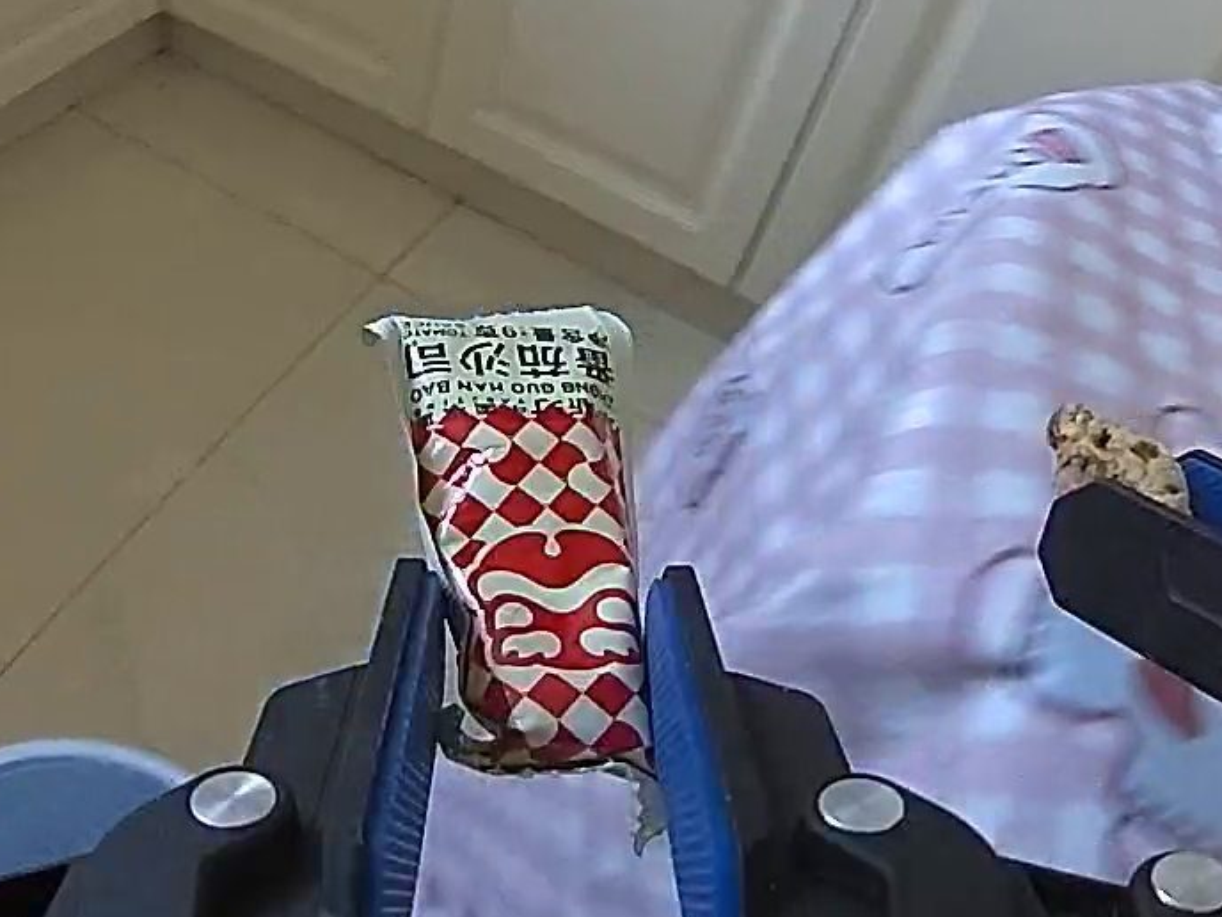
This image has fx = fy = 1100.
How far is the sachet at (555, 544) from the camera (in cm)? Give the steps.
True span ≈ 2.4 cm
Edge pixels: (431, 551), (635, 540)
Apparent span = √((635 − 431)² + (551 − 540)²) = 204 px
Depth = focal length × true span ÷ apparent span = 1100 × 2.4 ÷ 204 = 12.9 cm
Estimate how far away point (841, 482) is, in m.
0.31
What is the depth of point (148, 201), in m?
1.21
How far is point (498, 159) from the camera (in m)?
1.26
